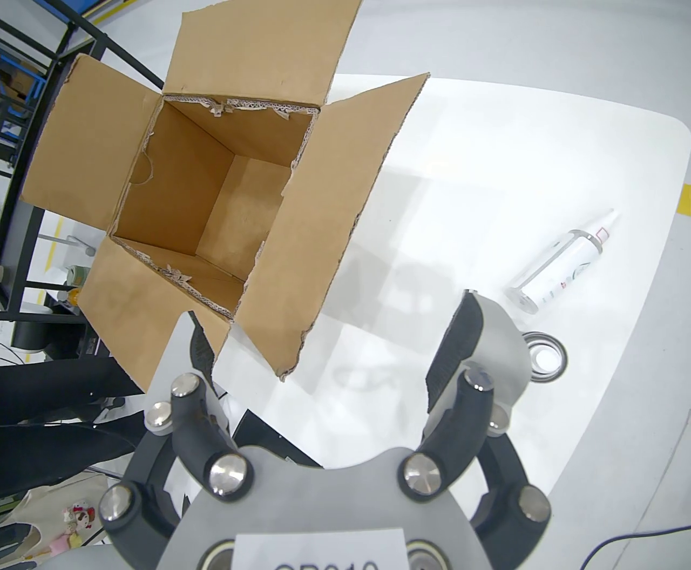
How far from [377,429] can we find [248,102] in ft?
1.482

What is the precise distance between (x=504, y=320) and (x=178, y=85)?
507mm

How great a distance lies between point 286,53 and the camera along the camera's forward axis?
0.878 ft

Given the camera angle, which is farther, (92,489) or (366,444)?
(92,489)

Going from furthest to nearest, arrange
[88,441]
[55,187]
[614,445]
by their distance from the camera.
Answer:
[88,441], [55,187], [614,445]

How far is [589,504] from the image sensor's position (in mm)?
260

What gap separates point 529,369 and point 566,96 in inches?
16.67

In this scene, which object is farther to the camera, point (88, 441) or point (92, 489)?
point (92, 489)

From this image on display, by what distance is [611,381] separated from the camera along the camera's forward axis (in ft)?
0.857

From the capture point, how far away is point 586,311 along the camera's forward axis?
0.903 feet

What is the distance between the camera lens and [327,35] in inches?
9.61

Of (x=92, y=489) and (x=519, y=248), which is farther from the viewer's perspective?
(x=92, y=489)

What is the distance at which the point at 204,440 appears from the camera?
65 millimetres

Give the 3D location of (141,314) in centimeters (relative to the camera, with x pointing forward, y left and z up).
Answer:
(31.9, 24.3, -3.3)

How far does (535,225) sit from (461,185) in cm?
10.3

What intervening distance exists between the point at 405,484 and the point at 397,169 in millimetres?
400

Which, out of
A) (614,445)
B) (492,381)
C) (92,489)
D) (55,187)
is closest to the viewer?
(492,381)

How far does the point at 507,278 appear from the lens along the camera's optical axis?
311 millimetres

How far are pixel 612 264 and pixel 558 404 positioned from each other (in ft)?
0.553

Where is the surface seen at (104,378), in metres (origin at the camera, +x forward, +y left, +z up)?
(0.858, 0.788, -0.301)

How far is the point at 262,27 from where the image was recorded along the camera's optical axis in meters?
0.283

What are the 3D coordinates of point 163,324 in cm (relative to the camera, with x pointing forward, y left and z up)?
(30.0, 20.3, -4.2)

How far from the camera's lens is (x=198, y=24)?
0.338 m
